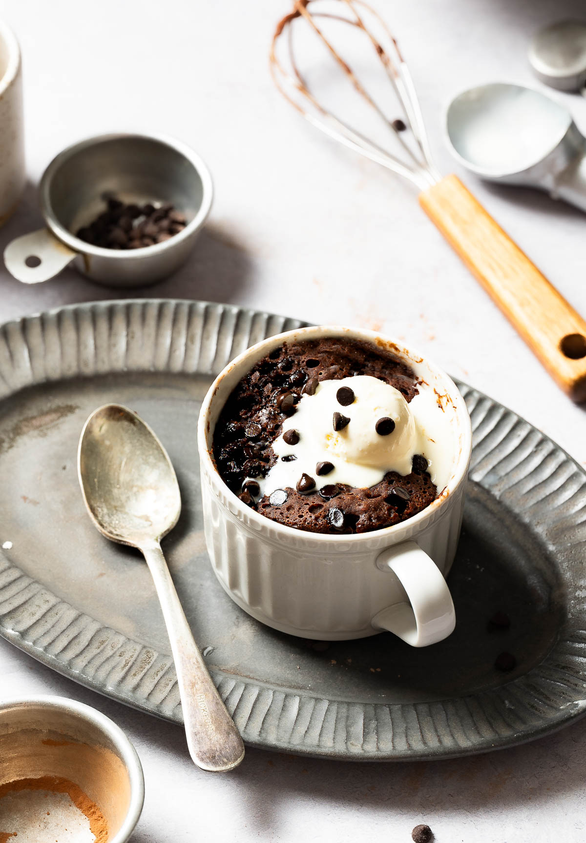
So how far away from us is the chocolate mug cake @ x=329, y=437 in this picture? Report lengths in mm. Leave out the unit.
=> 459
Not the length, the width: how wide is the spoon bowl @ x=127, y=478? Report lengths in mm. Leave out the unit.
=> 34
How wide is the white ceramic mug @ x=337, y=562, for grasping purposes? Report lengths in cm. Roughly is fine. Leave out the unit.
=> 10
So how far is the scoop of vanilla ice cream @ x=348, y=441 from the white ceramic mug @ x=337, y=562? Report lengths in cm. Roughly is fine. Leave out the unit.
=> 4
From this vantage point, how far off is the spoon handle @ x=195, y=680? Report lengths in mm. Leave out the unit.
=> 451
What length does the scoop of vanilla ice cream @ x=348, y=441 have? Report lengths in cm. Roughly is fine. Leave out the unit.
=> 5
